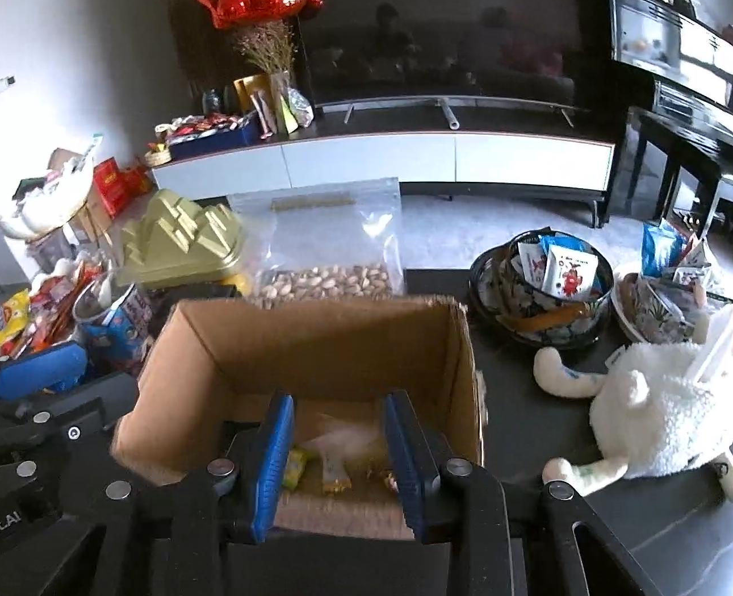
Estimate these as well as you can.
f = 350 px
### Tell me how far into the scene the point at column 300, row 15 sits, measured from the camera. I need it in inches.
41.5 in

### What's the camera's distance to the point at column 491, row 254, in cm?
48.5 cm

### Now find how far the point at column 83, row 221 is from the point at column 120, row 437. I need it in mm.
2264 mm

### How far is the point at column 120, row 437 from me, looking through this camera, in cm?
18.1 cm

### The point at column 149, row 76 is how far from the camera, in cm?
219.8 cm

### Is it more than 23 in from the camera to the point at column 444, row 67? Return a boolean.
true

